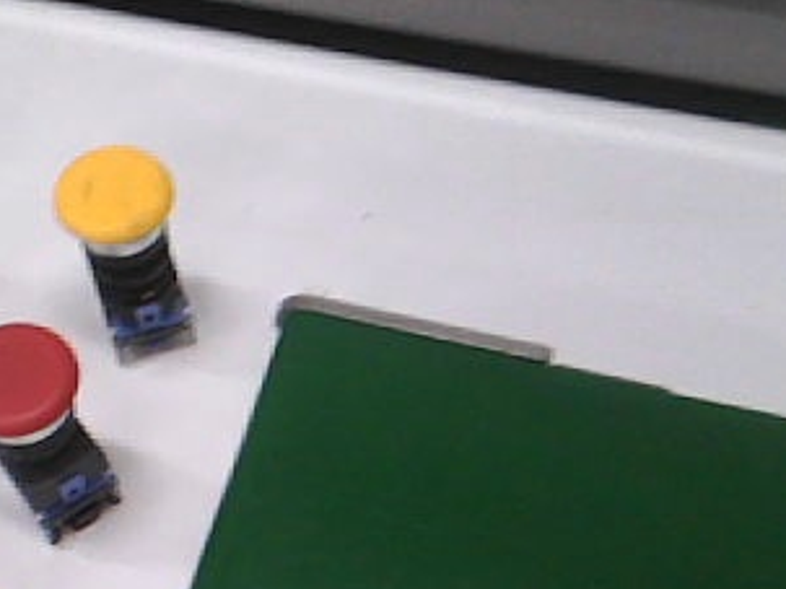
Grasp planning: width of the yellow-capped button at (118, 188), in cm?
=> 3.6 cm
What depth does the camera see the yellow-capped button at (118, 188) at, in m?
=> 0.393 m
